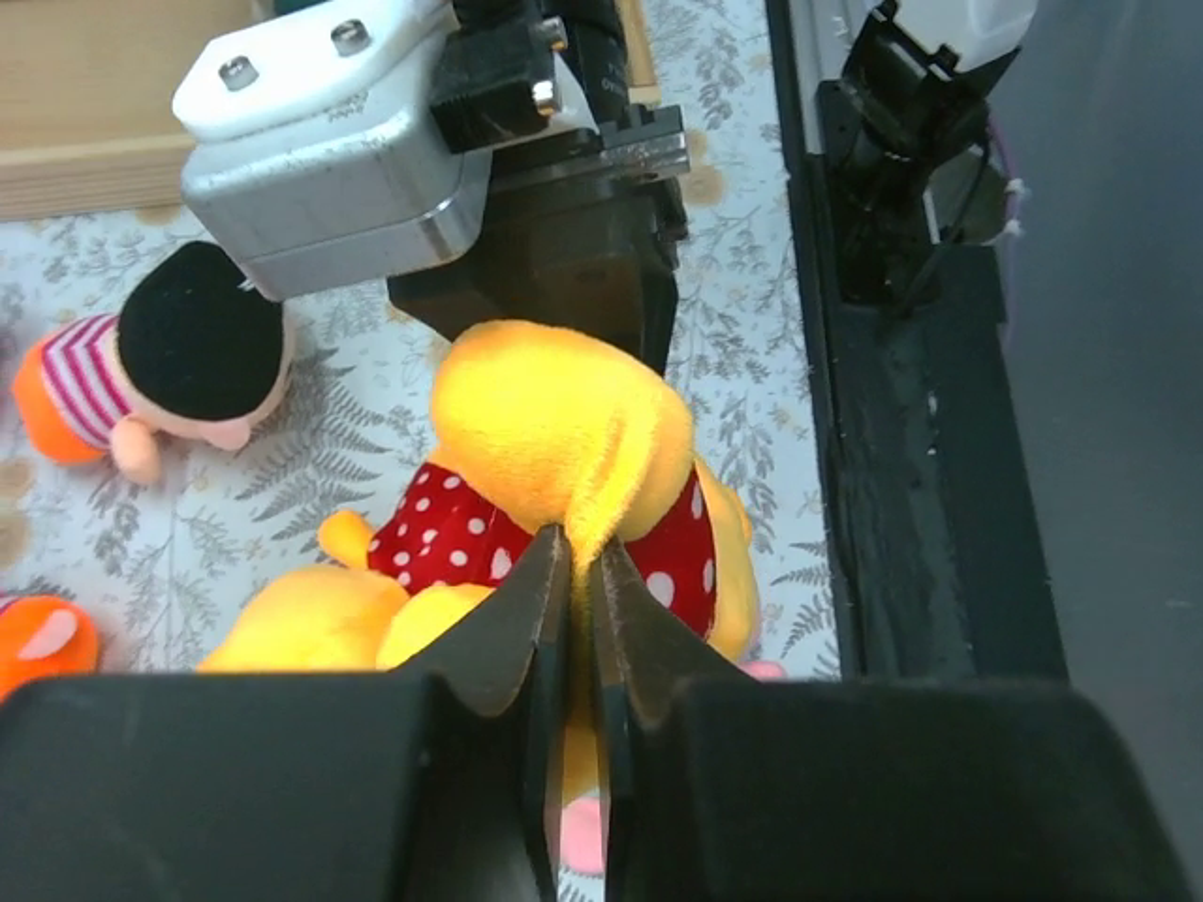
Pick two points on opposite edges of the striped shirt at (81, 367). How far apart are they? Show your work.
Real span ≈ 7.6 cm
Edge pixels: (76, 321), (92, 446)
Apparent span = √((92 - 76)² + (446 - 321)²) = 126 px
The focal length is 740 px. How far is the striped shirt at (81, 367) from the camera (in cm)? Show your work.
Depth = focal length × real span / apparent span = 740 × 7.6 / 126 = 44.6 cm
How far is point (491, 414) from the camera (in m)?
0.14
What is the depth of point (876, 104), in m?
0.45
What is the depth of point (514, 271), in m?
0.17
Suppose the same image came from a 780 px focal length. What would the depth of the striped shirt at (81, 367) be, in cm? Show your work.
Depth = focal length × real span / apparent span = 780 × 7.6 / 126 = 47.0 cm
